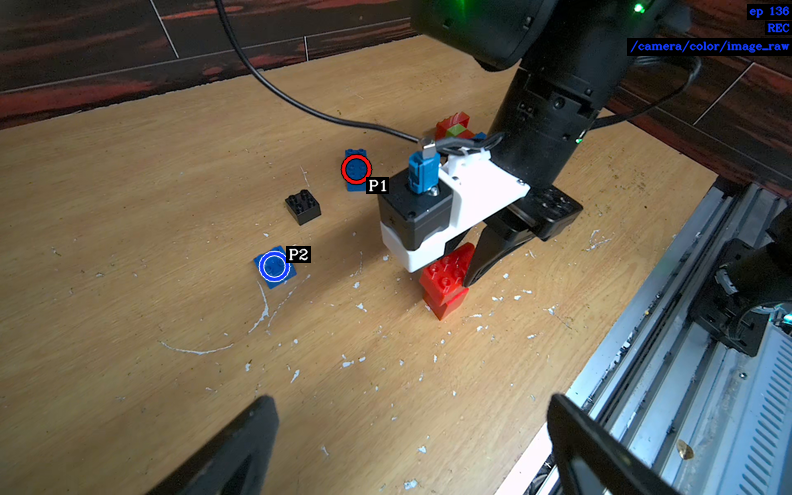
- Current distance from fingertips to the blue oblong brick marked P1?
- About 34.7 cm
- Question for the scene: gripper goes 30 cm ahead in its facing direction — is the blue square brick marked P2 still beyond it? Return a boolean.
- False
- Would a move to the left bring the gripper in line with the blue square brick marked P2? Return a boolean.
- True
